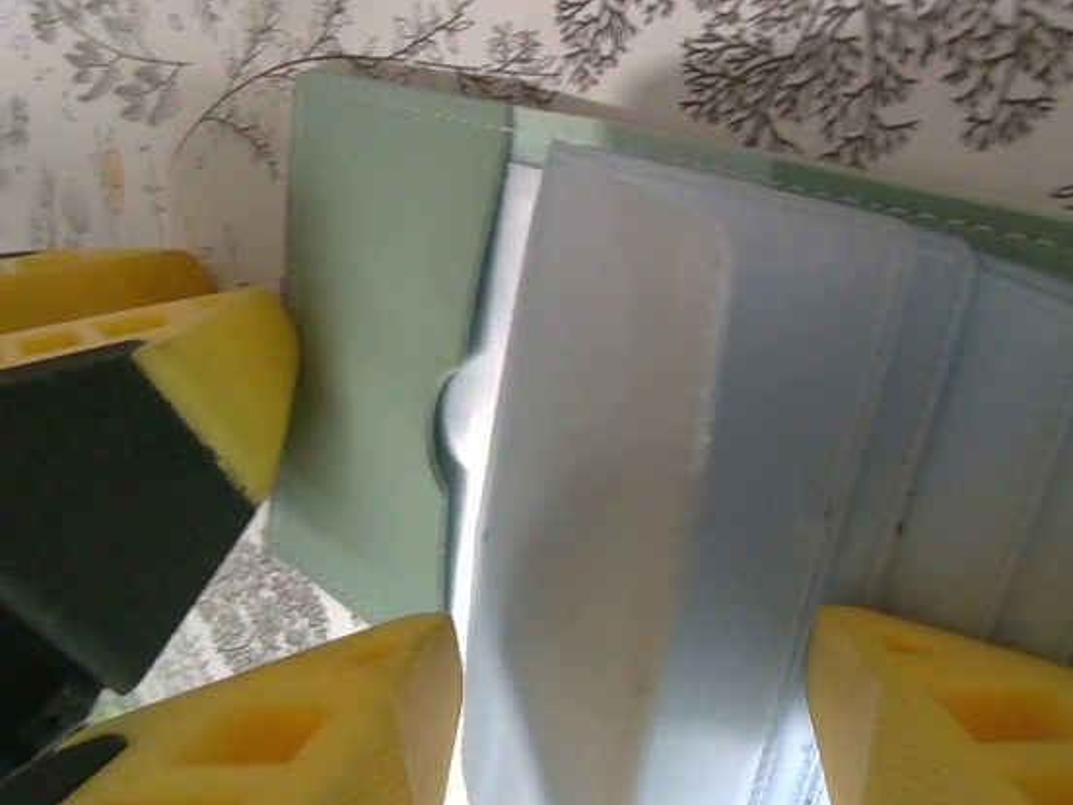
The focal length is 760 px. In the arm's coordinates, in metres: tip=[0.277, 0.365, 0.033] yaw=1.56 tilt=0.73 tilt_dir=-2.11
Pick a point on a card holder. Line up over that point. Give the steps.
Card holder: at (370, 279)
Going straight down, the gripper lands at: (641, 642)
Gap right in the image ~ -0.066 m
Gap up in the image ~ 0.045 m
Image right, in the arm's axes = (cos(yaw), sin(yaw)) = (cos(1.56), sin(1.56)) = (0.011, 1.000)
Image up, in the arm's axes = (-sin(yaw), cos(yaw)) = (-1.000, 0.011)
Move = gap right * image right + gap up * image up = -0.066 * (0.011, 1.000) + 0.045 * (-1.000, 0.011) = (-0.046, -0.066) m
New position = tip + move = (0.277, 0.365) + (-0.046, -0.066) = (0.231, 0.299) m
Length of the move = sqrt((-0.046)**2 + (-0.066)**2) = 0.080 m
Lined up already (within 0.02 m)? 0.080 >= 0.02, so no
